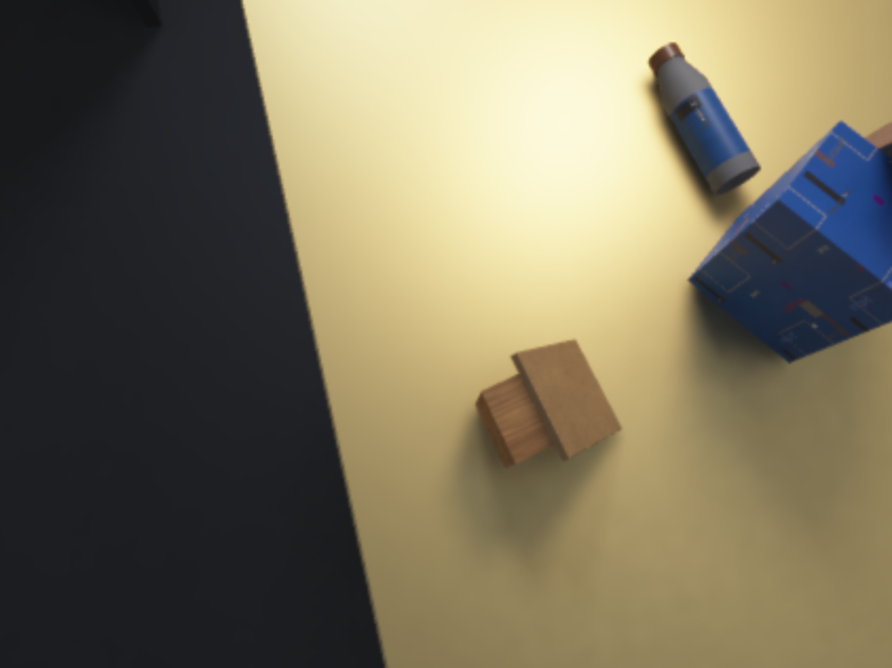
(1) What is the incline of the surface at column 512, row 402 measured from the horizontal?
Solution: 0°
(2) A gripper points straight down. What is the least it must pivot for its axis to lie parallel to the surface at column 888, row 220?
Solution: 90°
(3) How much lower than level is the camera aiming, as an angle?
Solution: 75°
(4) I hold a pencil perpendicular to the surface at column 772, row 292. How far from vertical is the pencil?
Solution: 90°
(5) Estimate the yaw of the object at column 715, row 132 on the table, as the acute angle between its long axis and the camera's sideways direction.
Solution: 66°
